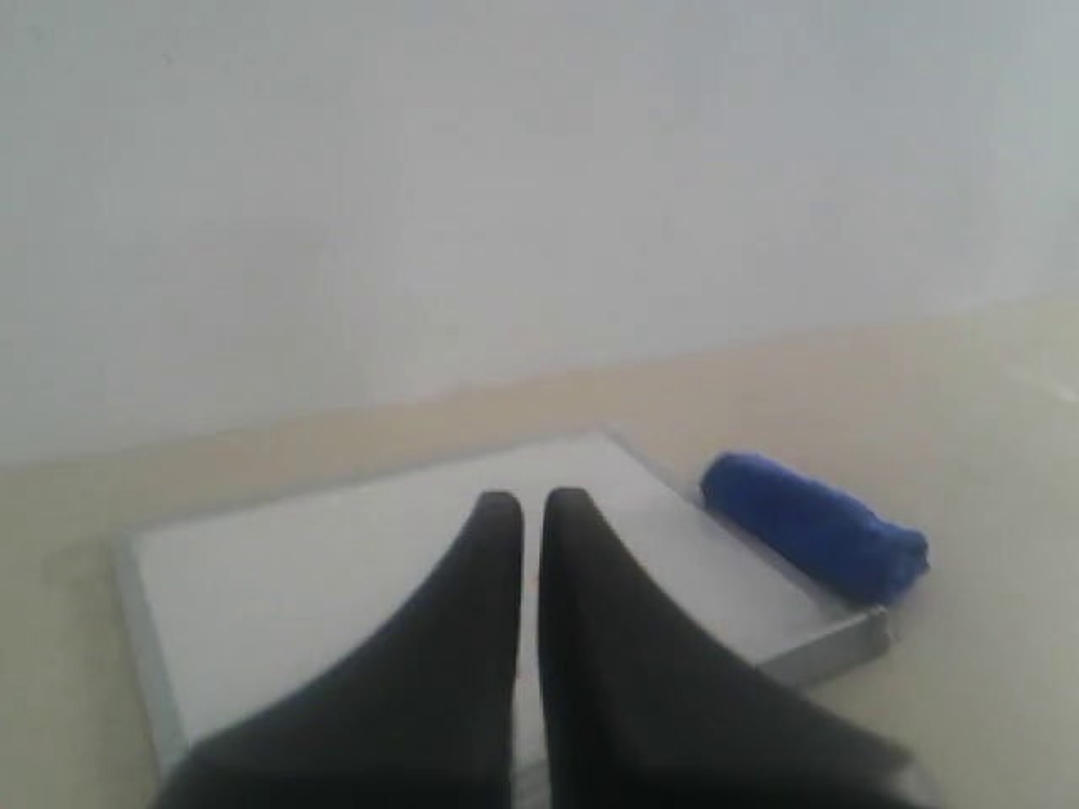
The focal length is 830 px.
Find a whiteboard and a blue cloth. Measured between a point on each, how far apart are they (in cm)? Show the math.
Whiteboard: pixel (338, 573), depth: about 54.3 cm
Blue cloth: pixel (815, 525), depth: about 57.5 cm
Offset in the image plane: about 32.3 cm
Depth offset = 57.5 - 54.3 = 3.2 cm
Total distance = sqrt(offset in the image plane^2 + depth offset^2) = sqrt(32.3^2 + 3.2^2) = 32.5 cm
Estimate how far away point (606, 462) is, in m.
0.700
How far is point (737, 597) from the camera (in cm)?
54.8
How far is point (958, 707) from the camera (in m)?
0.472
